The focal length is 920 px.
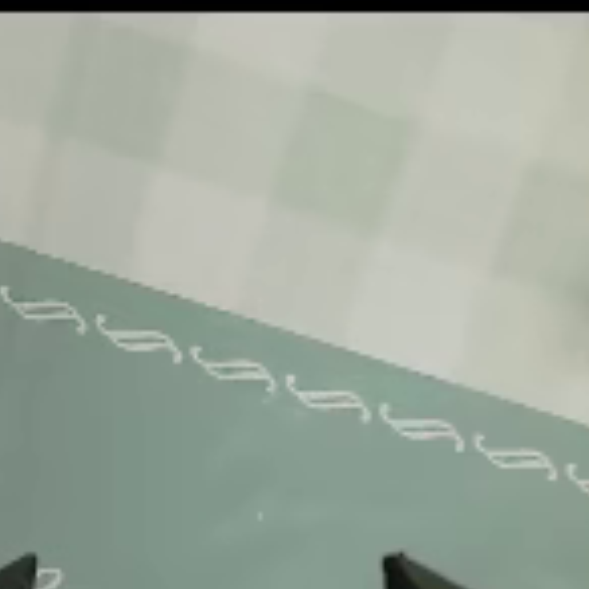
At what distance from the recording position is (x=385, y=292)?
33.8cm

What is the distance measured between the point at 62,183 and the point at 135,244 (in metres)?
0.033

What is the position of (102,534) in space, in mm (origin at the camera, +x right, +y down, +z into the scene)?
(-72, 91, 340)

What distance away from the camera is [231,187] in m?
0.330

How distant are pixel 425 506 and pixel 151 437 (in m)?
0.106

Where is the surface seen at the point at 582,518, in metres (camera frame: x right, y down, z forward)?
(0.108, 0.084, 0.351)

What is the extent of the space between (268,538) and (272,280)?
0.098 metres

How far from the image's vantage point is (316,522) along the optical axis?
34.5 centimetres

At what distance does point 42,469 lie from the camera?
337mm

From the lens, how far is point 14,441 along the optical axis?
0.335m

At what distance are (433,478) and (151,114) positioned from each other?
0.547 ft

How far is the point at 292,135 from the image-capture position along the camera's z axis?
0.329 m

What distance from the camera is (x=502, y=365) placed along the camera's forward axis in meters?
0.343

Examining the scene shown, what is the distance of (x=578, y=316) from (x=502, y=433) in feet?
0.163

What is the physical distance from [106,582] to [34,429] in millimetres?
66

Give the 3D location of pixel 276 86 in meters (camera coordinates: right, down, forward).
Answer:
(-0.007, -0.070, 0.327)

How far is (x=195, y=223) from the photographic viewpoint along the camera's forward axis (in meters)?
0.332

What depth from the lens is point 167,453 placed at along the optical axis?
339 millimetres
